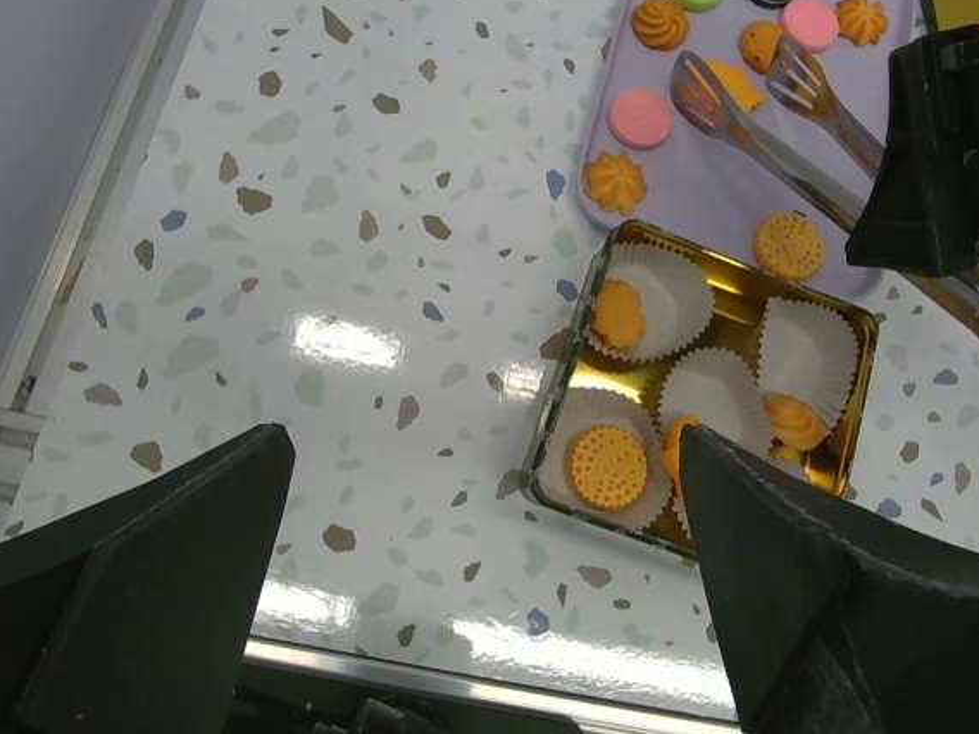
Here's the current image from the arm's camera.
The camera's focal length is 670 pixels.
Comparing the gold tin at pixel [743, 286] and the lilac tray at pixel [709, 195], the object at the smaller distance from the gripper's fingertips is the gold tin.
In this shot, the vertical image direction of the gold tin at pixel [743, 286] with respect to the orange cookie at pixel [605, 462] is up.
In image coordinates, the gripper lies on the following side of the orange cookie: left.
